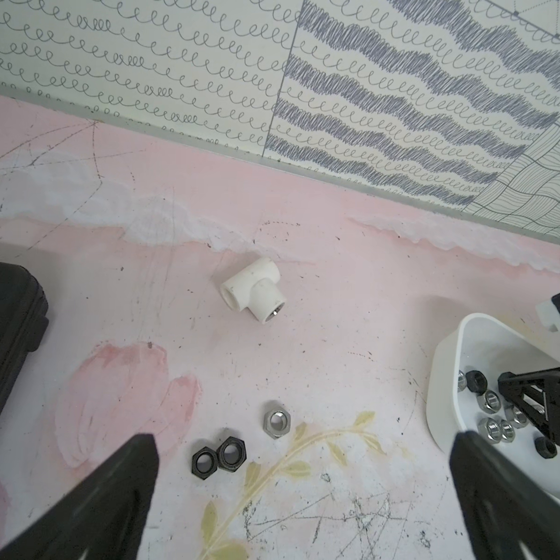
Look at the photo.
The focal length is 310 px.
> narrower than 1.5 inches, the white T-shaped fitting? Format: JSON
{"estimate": false}
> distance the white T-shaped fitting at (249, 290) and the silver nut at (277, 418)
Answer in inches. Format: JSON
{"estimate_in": 4.8}
